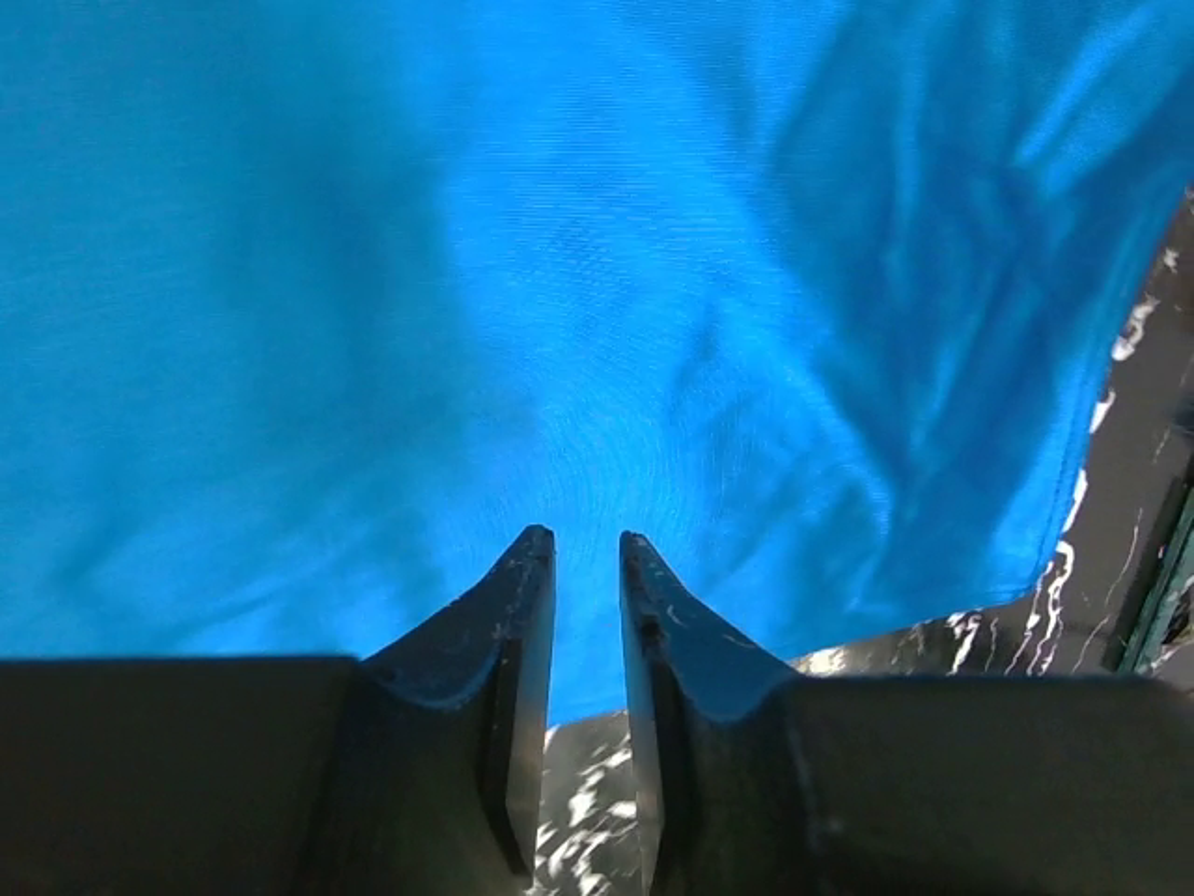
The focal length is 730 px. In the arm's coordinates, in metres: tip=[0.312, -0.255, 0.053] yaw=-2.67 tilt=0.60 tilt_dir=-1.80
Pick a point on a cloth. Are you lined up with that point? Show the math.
Cloth: pixel (379, 284)
Where the gripper would land, going straight down: (524, 468)
Offset right in the picture ≈ -0.030 m
Offset up in the picture ≈ 0.048 m
Picture right, in the arm's axes = (cos(yaw), sin(yaw)) = (cos(-2.67), sin(-2.67)) = (-0.891, -0.454)
Picture up, in the arm's axes = (-sin(yaw), cos(yaw)) = (0.454, -0.891)
Move = offset right * picture right + offset up * picture up = -0.030 * (-0.891, -0.454) + 0.048 * (0.454, -0.891) = (0.049, -0.029) m
Goal = tip + move = (0.312, -0.255) + (0.049, -0.029) = (0.361, -0.284) m
Length of the move = sqrt(0.049^2 + (-0.029)^2) = 0.057 m
Lined up (within 0.02 m)? 0.057 >= 0.02, so no
